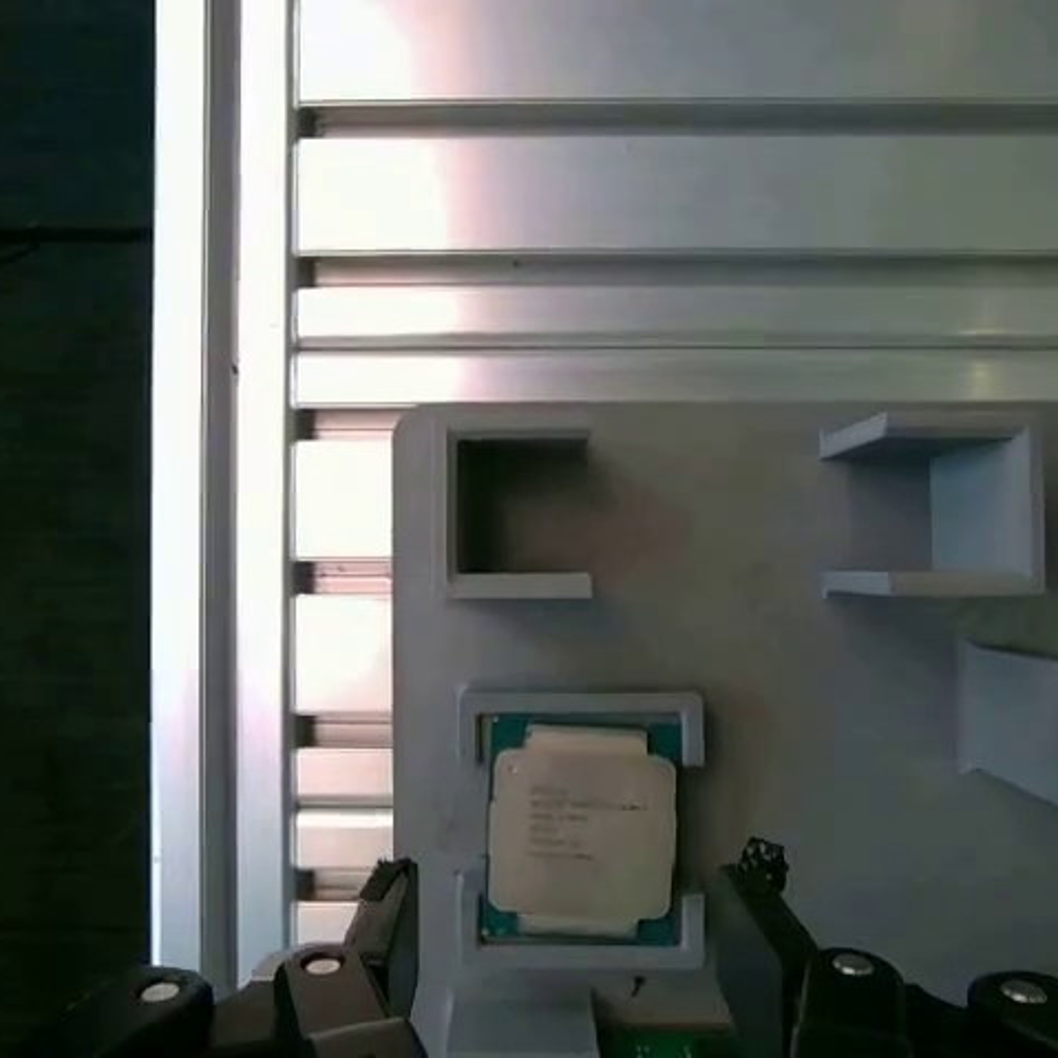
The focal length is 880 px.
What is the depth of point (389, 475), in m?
0.227
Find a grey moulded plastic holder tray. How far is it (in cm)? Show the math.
Location: (975, 460)
Opposite edges: (932, 411), (932, 597)
Span in the image = 597 - 411 = 186 px
Physical span ~ 3.8 cm
Depth = focal length * physical span / span in the image = 880 * 3.8 / 186 = 18.0 cm
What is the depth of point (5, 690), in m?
1.073
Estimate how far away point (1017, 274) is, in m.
0.226
